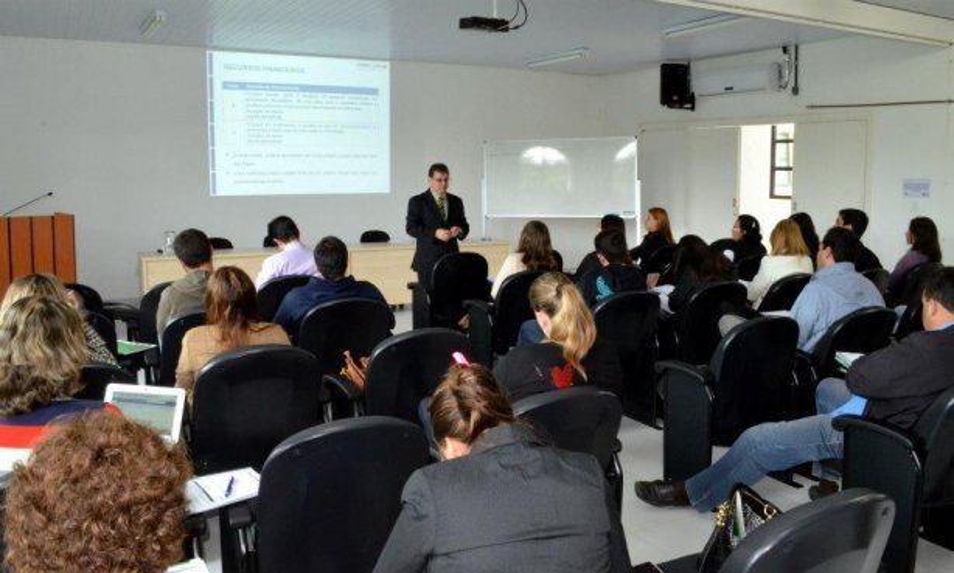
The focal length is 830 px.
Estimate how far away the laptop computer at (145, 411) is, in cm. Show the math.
Edges: (104, 401), (185, 401)
Real size ≈ 22.9 cm
Apparent size = 185 − 104 = 81 px
Distance from the camera = focal length × real size ÷ apparent size = 830 × 22.9 ÷ 81 = 234.7 cm
